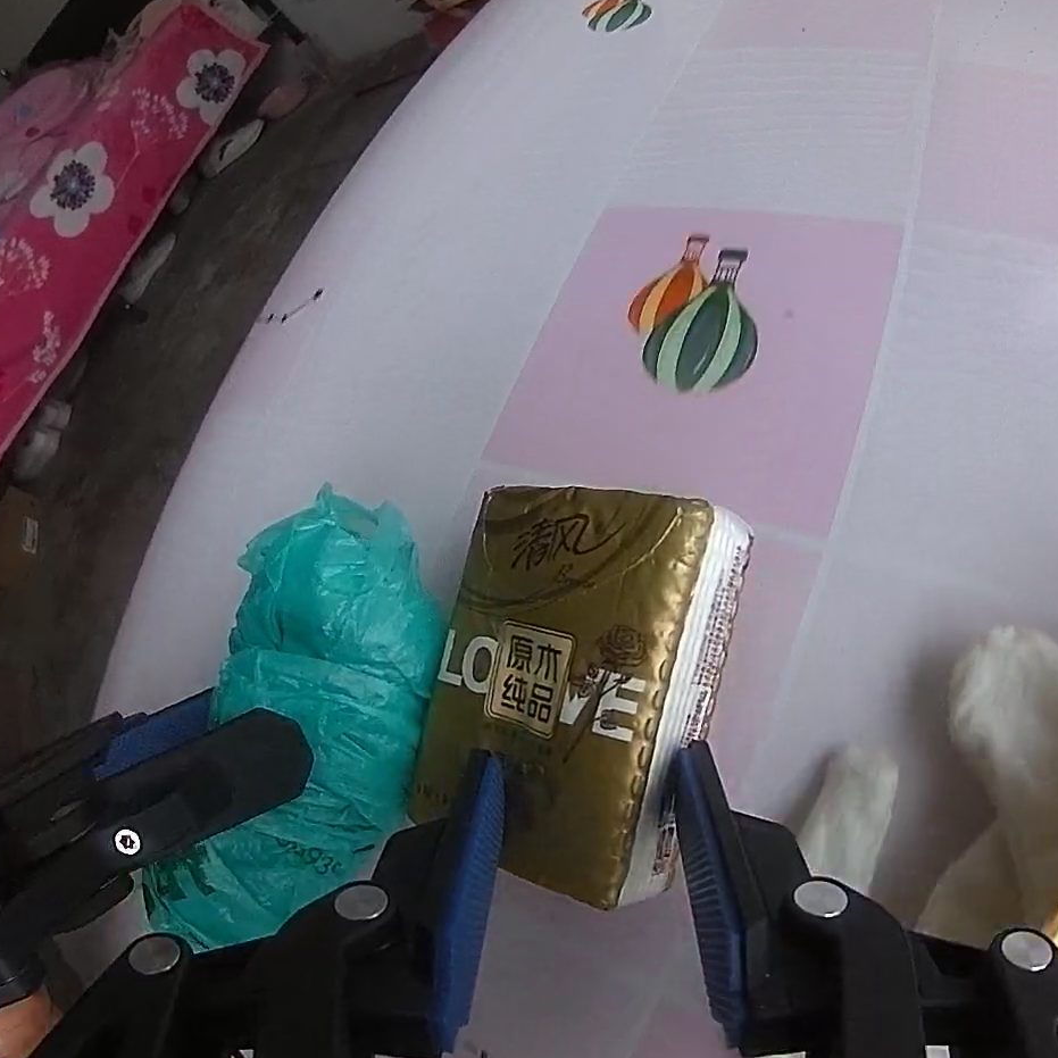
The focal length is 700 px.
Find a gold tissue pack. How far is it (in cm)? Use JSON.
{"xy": [581, 669], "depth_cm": 11.9}
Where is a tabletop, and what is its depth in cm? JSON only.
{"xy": [990, 192], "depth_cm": 15.0}
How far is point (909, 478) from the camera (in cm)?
14.1
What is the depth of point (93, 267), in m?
1.291
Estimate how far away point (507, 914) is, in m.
0.149
